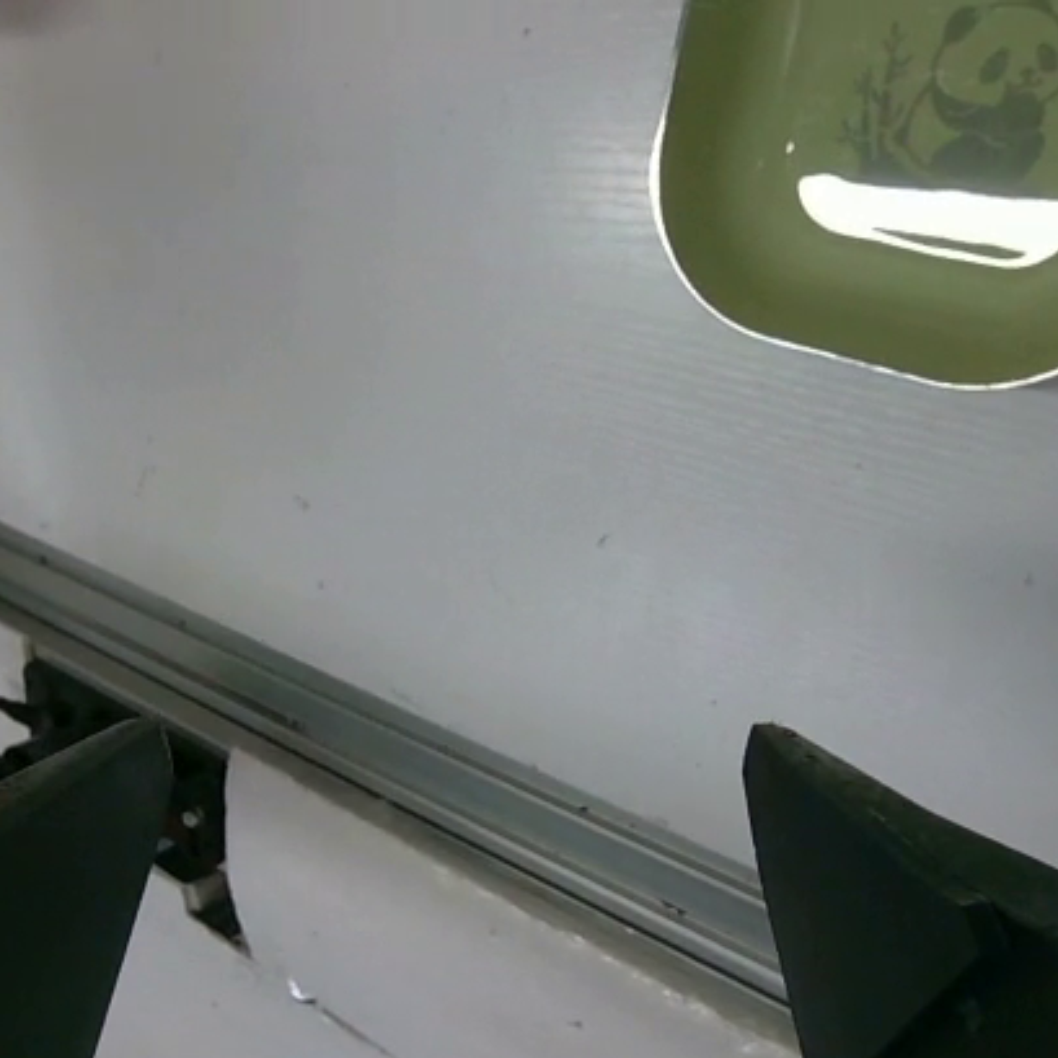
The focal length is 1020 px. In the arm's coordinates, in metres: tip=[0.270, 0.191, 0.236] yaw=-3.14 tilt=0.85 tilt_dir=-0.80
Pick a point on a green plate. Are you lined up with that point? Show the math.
Green plate: at (937, 192)
Going straight down, the gripper lands at: (914, 511)
Error right in the picture: about -0.003 m
Error up in the picture: about 0.092 m
Picture right, in the arm's axes = (cos(yaw), sin(yaw)) = (cos(-3.14), sin(-3.14)) = (-1.000, -0.002)
Picture up, in the arm's axes = (-sin(yaw), cos(yaw)) = (0.002, -1.000)
Move = error right * picture right + error up * picture up = -0.003 * (-1.000, -0.002) + 0.092 * (0.002, -1.000) = (0.003, -0.092) m
Target = tip + move = (0.270, 0.191) + (0.003, -0.092) = (0.273, 0.099) m
Distance to move = sqrt(0.003^2 + (-0.092)^2) = 0.092 m
Lined up (within 0.02 m)? 0.092 >= 0.02, so no
